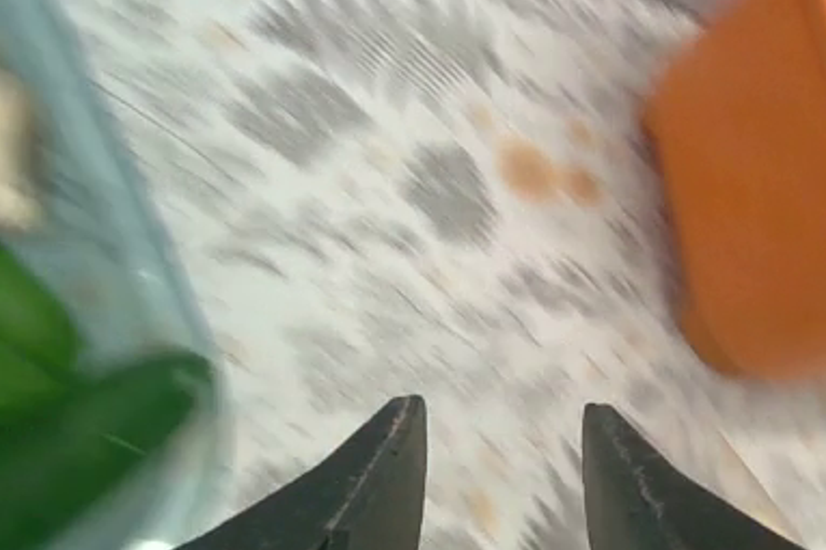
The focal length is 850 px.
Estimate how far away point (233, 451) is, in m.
0.360
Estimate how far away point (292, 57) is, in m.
0.440
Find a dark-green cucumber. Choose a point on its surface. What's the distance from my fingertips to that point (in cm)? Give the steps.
Where the fingertips would meet: at (501, 421), depth ≈ 14.9 cm
Dark-green cucumber: at (31, 473), depth ≈ 24.8 cm
Forward = object depth - fingertip depth = 24.8 - 14.9 = 9.9 cm
Right of the fingertips ≈ -14.0 cm
Down from the fingertips ≈ 2.8 cm
Distance = sqrt(forward^2 + right^2 + down^2) = sqrt(9.9^2 + (-14.0)^2 + 2.8^2) = 17.4 cm
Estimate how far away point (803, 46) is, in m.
0.436
